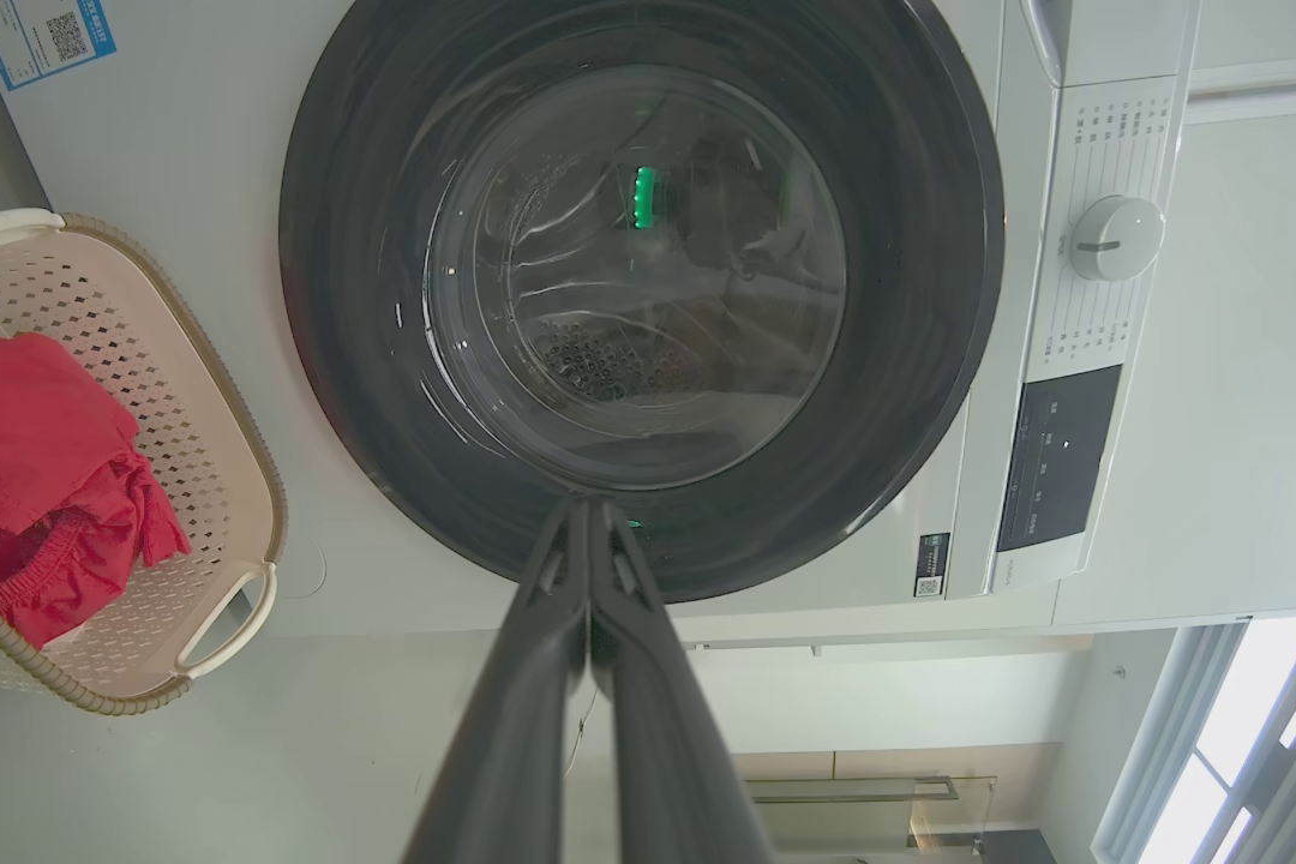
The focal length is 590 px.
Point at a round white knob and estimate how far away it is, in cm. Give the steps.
Location: (1116, 238)
Opposite edges: (1114, 281), (1120, 196)
Size in the image = sqrt((1120 - 1114)**2 + (281 - 196)**2) = 85 px
True size ~ 4.9 cm
Depth = focal length * true size / size in the image = 590 * 4.9 / 85 = 34.0 cm
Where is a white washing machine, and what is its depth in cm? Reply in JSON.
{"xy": [678, 256], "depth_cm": 42.6}
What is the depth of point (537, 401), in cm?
46.4
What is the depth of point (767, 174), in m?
0.388
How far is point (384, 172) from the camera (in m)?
0.374
